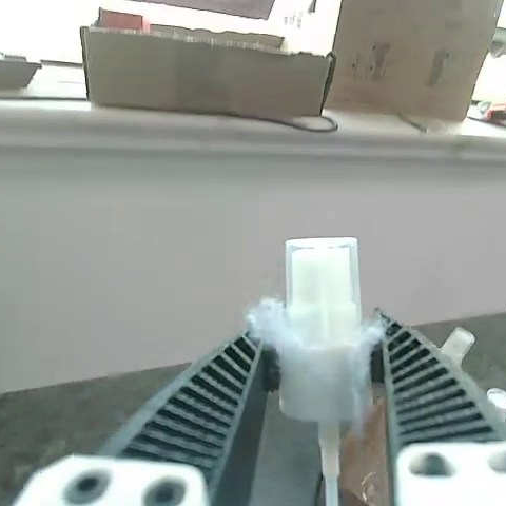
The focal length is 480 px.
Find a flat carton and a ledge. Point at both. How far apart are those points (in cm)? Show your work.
Flat carton: at (205, 72), depth ≈ 34.7 cm
Ledge: at (183, 119), depth ≈ 36.1 cm
Gap in the image plane ≈ 3.6 cm
Depth gap = 36.1 - 34.7 = 1.4 cm
Distance = √(gap in the image plane² + depth gap²) = √(3.6² + 1.4²) = 3.9 cm
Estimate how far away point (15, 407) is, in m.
0.449
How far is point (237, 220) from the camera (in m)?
0.460
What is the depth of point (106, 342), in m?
0.456
